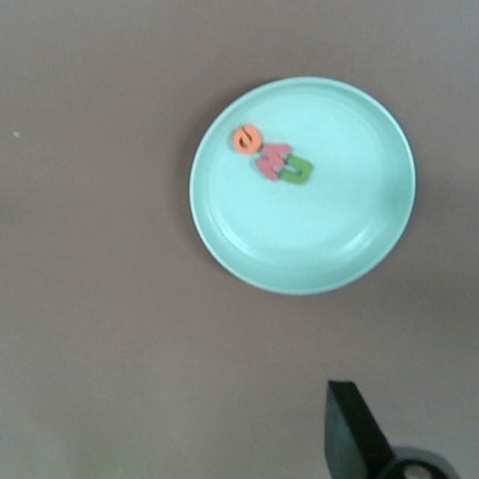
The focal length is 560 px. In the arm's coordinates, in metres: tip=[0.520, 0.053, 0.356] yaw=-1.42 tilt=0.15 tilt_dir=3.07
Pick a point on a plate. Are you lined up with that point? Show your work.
Plate: pixel (316, 246)
Spot straight below the gripper: (200, 156)
Gap right in the picture: about 0.108 m
Gap up in the picture: about -0.092 m
Picture right, in the arm's axes = (cos(yaw), sin(yaw)) = (cos(-1.42), sin(-1.42)) = (0.150, -0.989)
Picture up, in the arm's axes = (-sin(yaw), cos(yaw)) = (0.989, 0.150)
Move = gap right * picture right + gap up * picture up = 0.108 * (0.150, -0.989) + (-0.092) * (0.989, 0.150) = (-0.075, -0.121) m
Target = tip + move = (0.520, 0.053) + (-0.075, -0.121) = (0.445, -0.068) m
Distance to move = sqrt((-0.075)^2 + (-0.121)^2) = 0.142 m
Lined up (within 0.02 m)? 0.142 >= 0.02, so no
